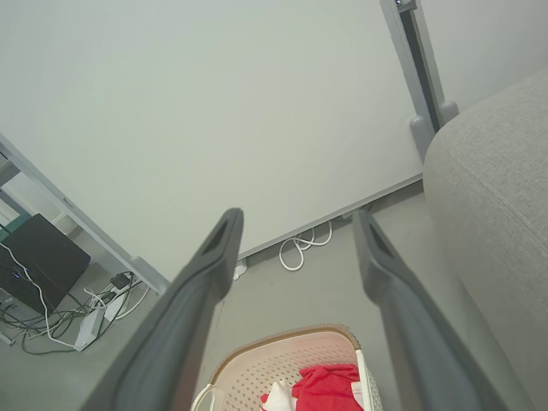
Q: distance between the point at <241, 104> and the point at <160, 120>? [metres] Roughly is fine. Answer in JSON. -> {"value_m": 0.21}
Find the distance between the point at <417, 140> and the camera. [metres] Roughly is fine. Answer in JSON. -> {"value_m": 0.70}
Pick the nearer of the point at <122, 97> and the point at <105, 264>. Answer in JSON. -> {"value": "point at <122, 97>"}
Say how far the point at <438, 28> is from the point at <417, 140>. [metres] Roughly is fine. Answer in JSON. -> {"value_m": 0.26}
How far is the point at <241, 104> from me, looking through this camera? [metres] Roughly is fine. Answer in JSON. -> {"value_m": 0.68}
the point at <160, 120> or the point at <438, 28> nearer to camera
Answer in JSON. -> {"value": "point at <438, 28>"}
